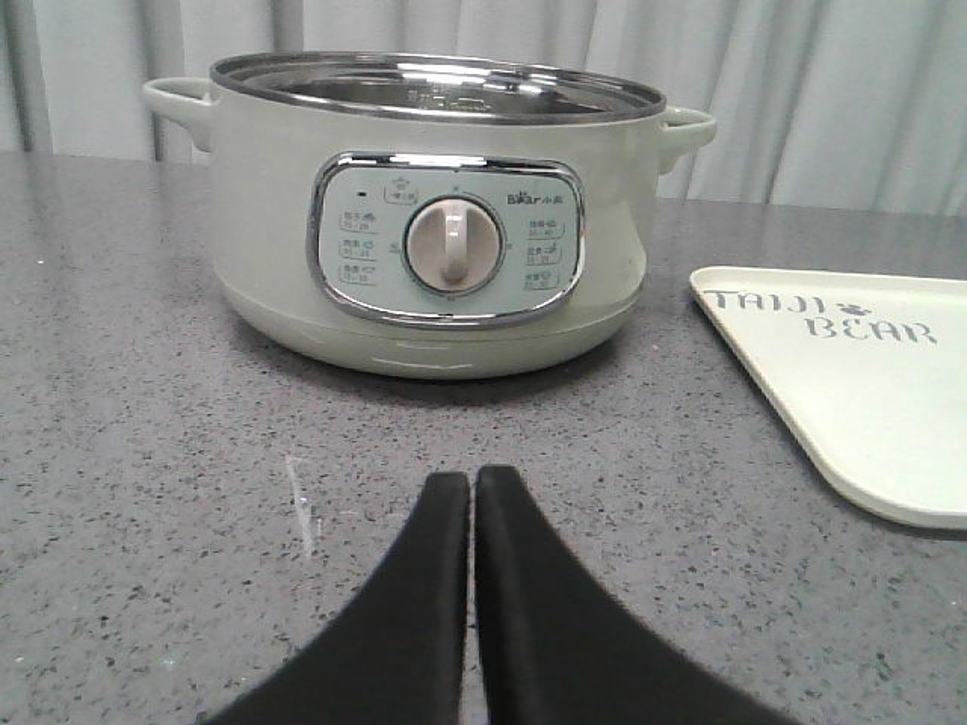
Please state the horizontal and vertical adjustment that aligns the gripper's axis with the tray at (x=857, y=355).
0.229 meters right / 0.101 meters down
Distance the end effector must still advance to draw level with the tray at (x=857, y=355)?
0.293 meters
